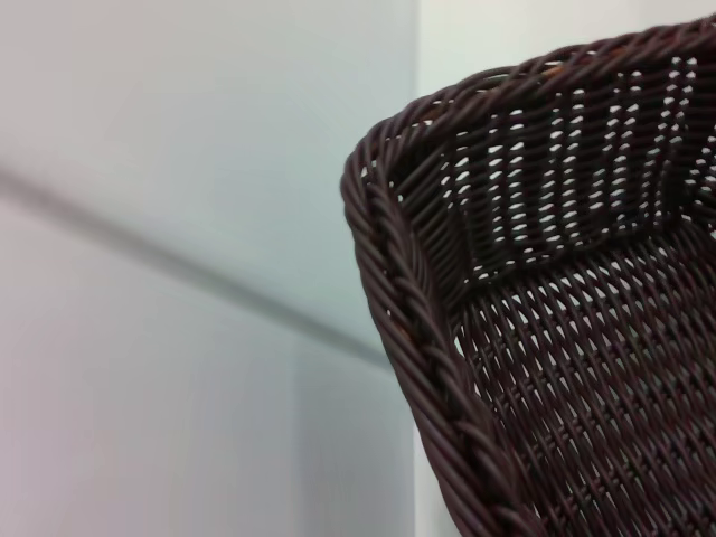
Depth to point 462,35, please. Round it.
19 inches
